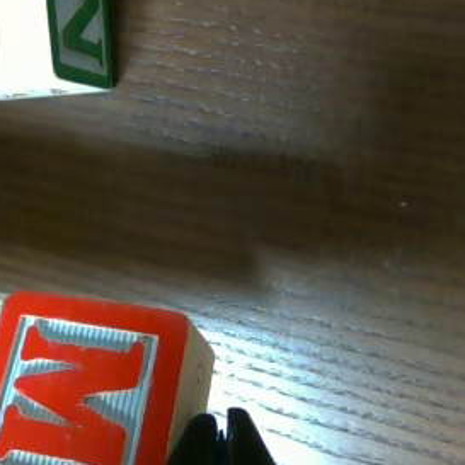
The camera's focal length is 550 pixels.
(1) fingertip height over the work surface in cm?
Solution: 4
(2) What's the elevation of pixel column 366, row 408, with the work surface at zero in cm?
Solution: 0
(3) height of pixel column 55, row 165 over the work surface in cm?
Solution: 0
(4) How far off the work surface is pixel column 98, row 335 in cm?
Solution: 5
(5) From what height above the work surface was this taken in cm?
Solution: 13
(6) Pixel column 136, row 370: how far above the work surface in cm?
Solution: 6
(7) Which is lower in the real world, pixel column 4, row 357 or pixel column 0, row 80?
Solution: pixel column 0, row 80
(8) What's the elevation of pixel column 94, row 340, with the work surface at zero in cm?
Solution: 6
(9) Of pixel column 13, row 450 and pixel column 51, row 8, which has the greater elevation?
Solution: pixel column 13, row 450
